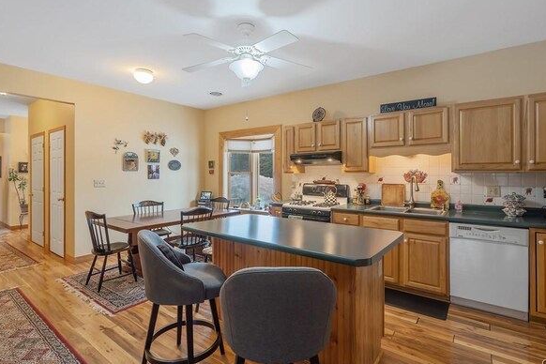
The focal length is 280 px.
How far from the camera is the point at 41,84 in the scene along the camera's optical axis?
12.9 ft

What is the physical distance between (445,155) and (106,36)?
395 cm

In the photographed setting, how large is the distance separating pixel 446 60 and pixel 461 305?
109 inches

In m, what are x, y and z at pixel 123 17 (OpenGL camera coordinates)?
(-1.31, 1.44, -2.47)

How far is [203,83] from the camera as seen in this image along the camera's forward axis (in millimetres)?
4314

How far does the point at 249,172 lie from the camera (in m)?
5.82

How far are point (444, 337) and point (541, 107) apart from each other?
2296mm

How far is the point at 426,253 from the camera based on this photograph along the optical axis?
2.99 m

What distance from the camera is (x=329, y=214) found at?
3675 millimetres

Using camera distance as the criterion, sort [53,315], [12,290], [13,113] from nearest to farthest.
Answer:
[53,315], [12,290], [13,113]

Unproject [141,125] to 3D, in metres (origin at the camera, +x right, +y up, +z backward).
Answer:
(-2.34, 1.01, -5.05)

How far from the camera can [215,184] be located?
19.6 ft

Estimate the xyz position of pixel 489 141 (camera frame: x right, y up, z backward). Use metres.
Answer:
(2.24, 0.42, -2.86)

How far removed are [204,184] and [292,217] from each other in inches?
113

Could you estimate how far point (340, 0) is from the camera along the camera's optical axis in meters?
2.20

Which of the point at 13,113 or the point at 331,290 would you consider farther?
the point at 13,113

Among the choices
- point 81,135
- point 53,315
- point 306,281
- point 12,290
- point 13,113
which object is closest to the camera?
point 306,281

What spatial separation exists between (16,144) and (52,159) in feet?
10.5

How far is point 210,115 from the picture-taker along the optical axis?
6058 mm

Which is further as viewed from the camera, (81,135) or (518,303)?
(81,135)

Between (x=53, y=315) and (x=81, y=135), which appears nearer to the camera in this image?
(x=53, y=315)

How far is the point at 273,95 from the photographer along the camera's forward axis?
4.94m

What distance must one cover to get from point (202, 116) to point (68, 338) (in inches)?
181
